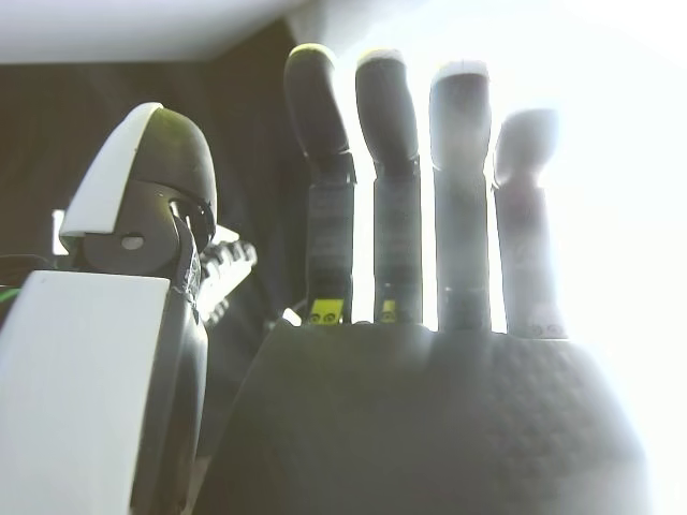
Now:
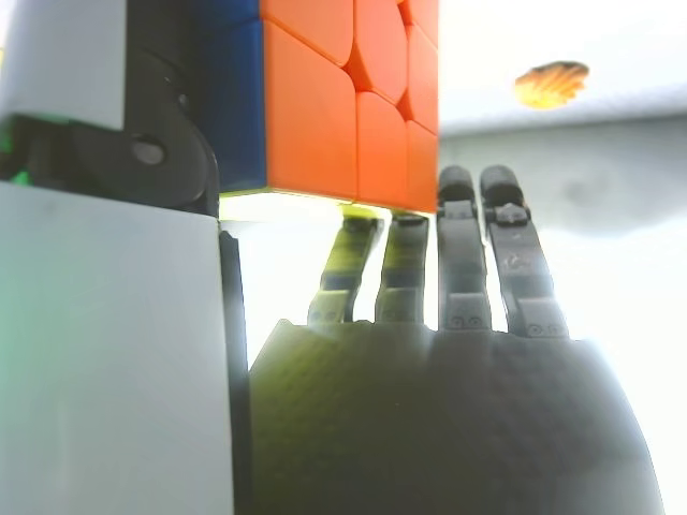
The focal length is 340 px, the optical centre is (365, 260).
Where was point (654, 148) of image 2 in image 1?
out of view
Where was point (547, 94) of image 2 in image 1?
out of view
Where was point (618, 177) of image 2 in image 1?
out of view
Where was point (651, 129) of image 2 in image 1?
out of view
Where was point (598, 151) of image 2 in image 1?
out of view
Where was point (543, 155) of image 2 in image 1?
out of view
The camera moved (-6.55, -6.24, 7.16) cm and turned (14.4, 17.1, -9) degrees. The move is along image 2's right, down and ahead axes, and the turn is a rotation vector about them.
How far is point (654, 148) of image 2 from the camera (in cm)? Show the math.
Match in image 1: out of view, so can't triangulate
Estimated depth ≈ 31.3 cm
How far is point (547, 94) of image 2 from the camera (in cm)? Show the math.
Match in image 1: out of view, so can't triangulate
Estimated depth ≈ 22.8 cm
